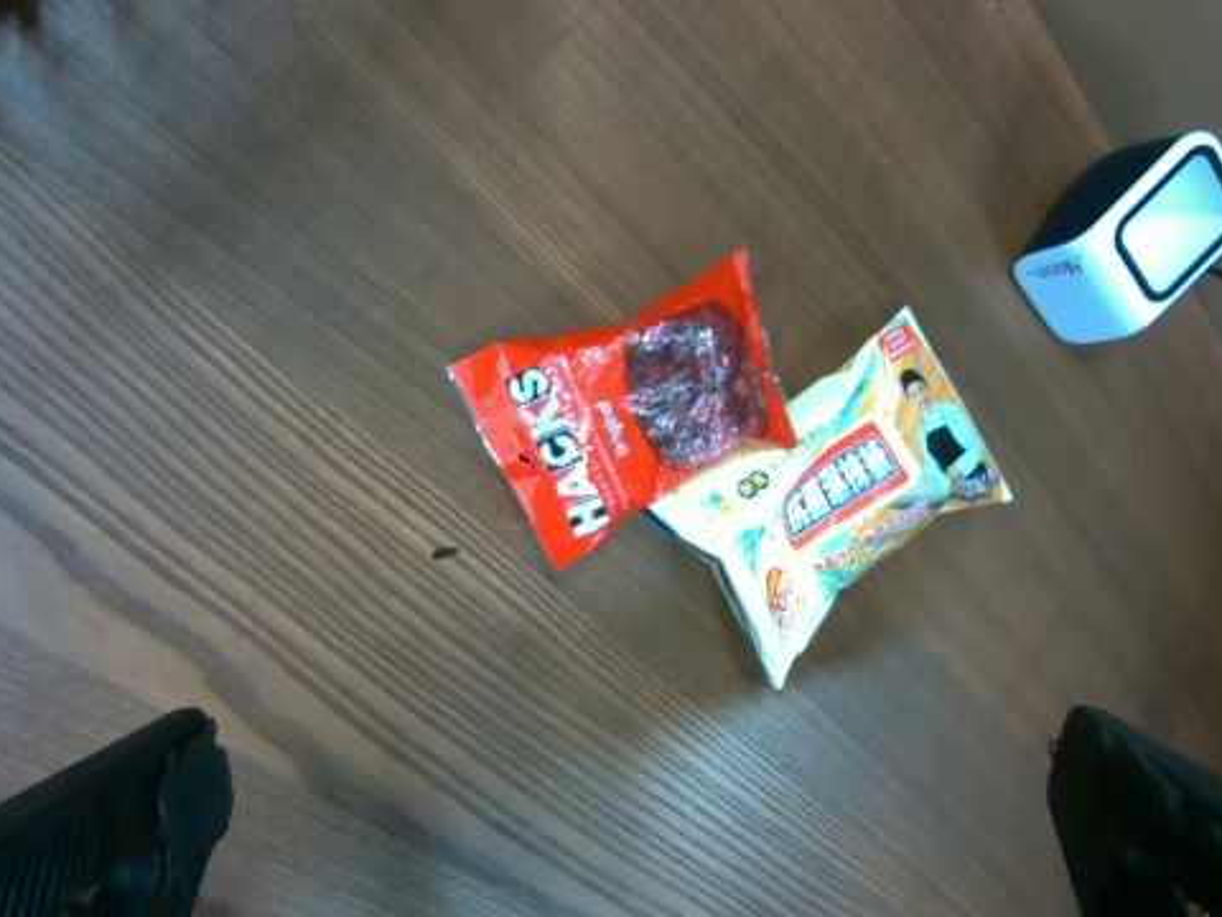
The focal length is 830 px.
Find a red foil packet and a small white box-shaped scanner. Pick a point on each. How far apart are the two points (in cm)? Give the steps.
Red foil packet: at (614, 406), depth ≈ 40.9 cm
Small white box-shaped scanner: at (1151, 215), depth ≈ 51.9 cm
Difference across the image ≈ 36.0 cm
Depth difference = 51.9 - 40.9 = 11.0 cm
Total distance = sqrt(difference across the image^2 + depth difference^2) = sqrt(36.0^2 + 11.0^2) = 37.6 cm
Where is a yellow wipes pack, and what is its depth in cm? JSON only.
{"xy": [795, 513], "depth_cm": 46.9}
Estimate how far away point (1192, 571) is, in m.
0.694
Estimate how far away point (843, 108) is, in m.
0.494
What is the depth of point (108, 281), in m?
0.339
